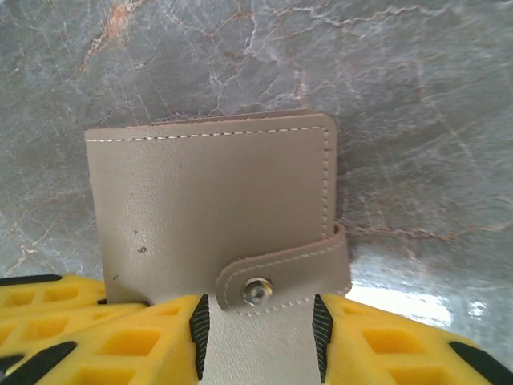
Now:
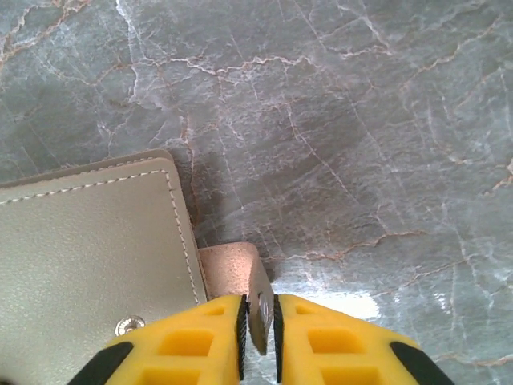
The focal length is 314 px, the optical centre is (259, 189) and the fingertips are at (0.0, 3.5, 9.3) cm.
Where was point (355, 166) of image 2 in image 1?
[492, 138]
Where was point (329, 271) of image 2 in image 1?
[436, 252]
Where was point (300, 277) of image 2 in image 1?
[402, 254]
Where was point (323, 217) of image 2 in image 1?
[440, 193]
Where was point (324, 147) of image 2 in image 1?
[456, 113]
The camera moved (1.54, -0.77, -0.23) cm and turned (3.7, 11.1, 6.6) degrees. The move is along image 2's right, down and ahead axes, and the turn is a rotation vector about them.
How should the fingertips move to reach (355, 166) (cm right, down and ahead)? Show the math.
Same point in image 1: (492, 138)
Lens distortion: small
With the camera's turn undone = (492, 138) rotated by (-3.7, -11.1, -6.6) degrees = (402, 143)
Disparity in x = 402 - 355 = 47 px
Pixels from centre = 402 - 259 = 143 px
Depth = (focal length · move right - pixels from centre · move ahead) / disparity = (314 · 1.54 - 143 · (-0.23)) / 47 = (483.56 - (-32.89)) / 47 = 516.45 / 47 = 11.0 cm
Right of the camera = (x - centre x) · depth / focal length = (355 - 259) · 11.0 / 314 = 3.4 cm
Down from the camera = (y - centre y) · depth / focal length = (166 - 189) · 11.0 / 314 = -0.8 cm
From the fingertips = (right, down, depth) - fingertips = (3.4, -0.8, 11.0) - (0.0, 3.5, 9.3) = (3.4, -4.3, 1.7) cm
Between the fingers? no
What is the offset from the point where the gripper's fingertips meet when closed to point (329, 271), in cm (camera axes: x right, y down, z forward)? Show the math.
Same point in image 1: (436, 252)
Lens distortion: small
With the camera's turn undone = (436, 252) rotated by (-3.7, -11.1, -6.6) degrees = (371, 251)
Disparity in x = 371 - 329 = 42 px
Pixels from centre = 371 - 259 = 112 px
Depth = (focal length · move right - pixels from centre · move ahead) / disparity = (314 · 1.54 - 112 · (-0.23)) / 42 = (483.56 - (-25.76)) / 42 = 509.32 / 42 = 12.1 cm
Right of the camera = (x - centre x) · depth / focal length = (329 - 259) · 12.1 / 314 = 2.7 cm
Down from the camera = (y - centre y) · depth / focal length = (271 - 189) · 12.1 / 314 = 3.2 cm
From the fingertips = (right, down, depth) - fingertips = (2.7, 3.2, 12.1) - (0.0, 3.5, 9.3) = (2.7, -0.3, 2.8) cm
Between the fingers? no
